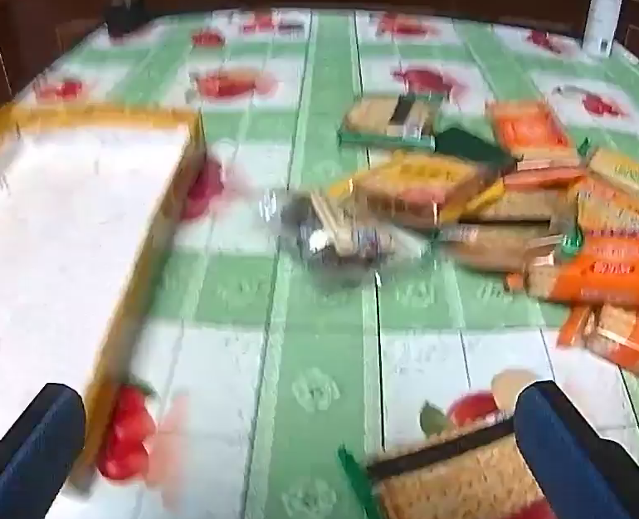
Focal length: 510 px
The depth of the point at (546, 270) exceeds that of the point at (278, 416) by 5 cm.
Relative to the camera, the point at (195, 200) sits at a depth of 41 cm.
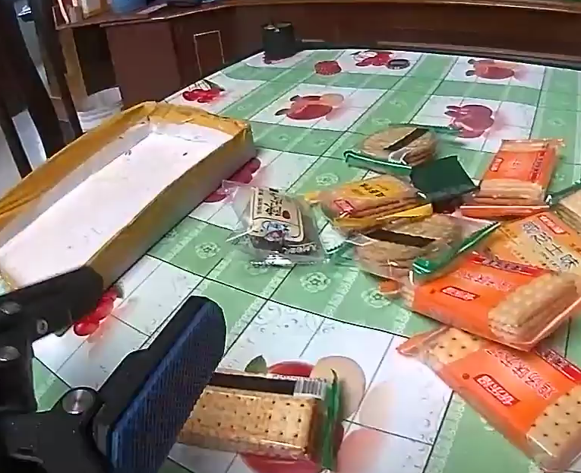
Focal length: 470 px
Relative to the camera, the point at (426, 108) sits at a depth of 55 cm.
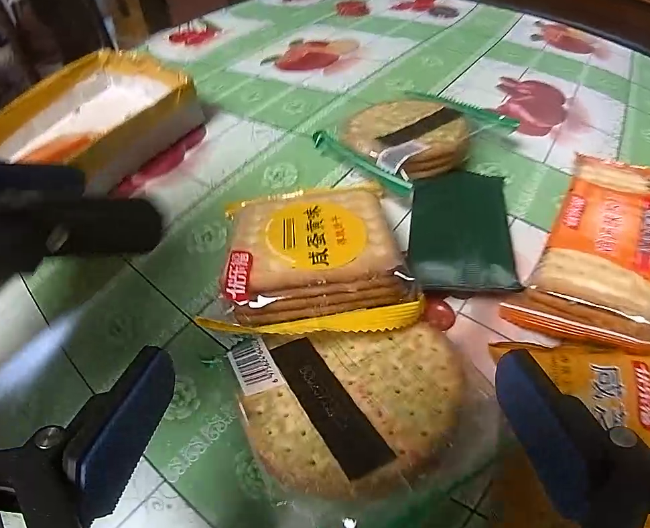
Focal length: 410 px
Relative to the camera, the point at (537, 416) sits at a depth of 8 cm.
